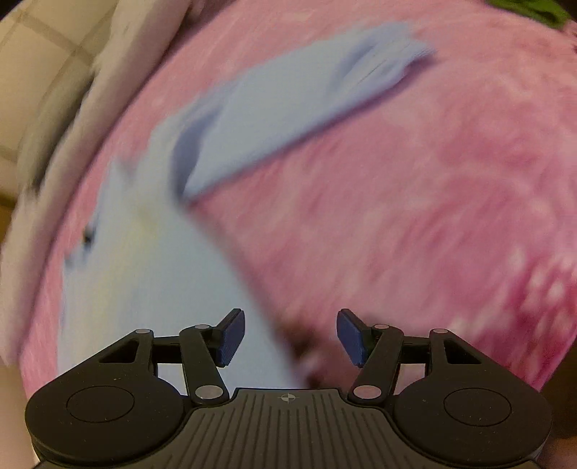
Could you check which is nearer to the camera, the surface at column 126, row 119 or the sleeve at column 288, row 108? The sleeve at column 288, row 108 is closer.
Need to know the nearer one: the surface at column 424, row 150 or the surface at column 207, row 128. the surface at column 424, row 150
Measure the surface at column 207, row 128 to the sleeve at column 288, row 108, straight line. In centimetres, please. It's about 12 centimeters.
